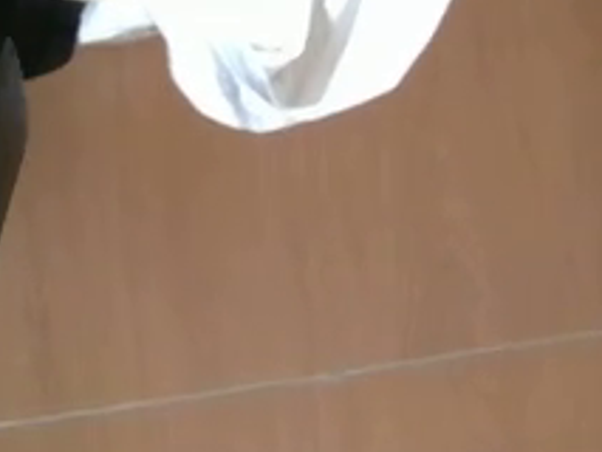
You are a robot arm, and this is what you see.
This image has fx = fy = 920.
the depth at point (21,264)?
760 millimetres
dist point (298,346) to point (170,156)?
199 millimetres
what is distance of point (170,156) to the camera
800 millimetres
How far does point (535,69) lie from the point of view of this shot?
899 millimetres
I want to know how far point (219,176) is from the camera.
809 millimetres
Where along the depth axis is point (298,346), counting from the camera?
816 millimetres
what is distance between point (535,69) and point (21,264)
518 millimetres
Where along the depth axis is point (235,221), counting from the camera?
810 millimetres
